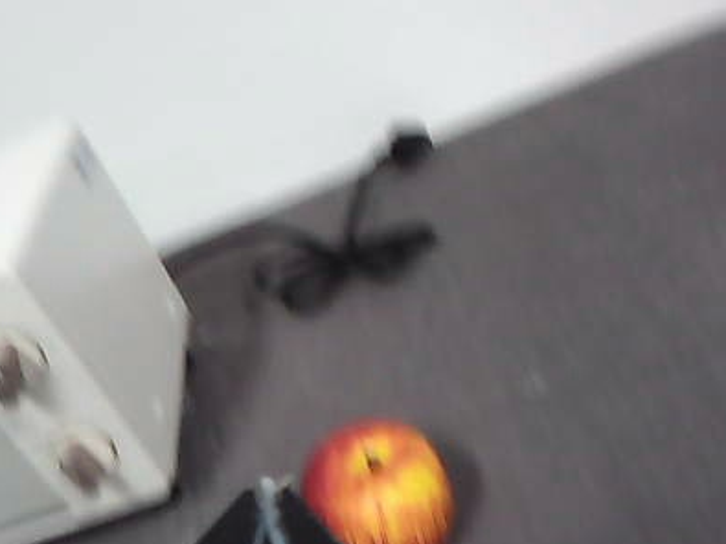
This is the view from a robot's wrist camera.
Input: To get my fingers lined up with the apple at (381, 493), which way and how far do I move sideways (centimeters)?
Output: 5.3 cm to the right.
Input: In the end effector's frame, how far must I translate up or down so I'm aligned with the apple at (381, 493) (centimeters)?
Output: 13.1 cm down.
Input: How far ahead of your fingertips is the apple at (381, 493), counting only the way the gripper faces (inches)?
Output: 8.7 in.
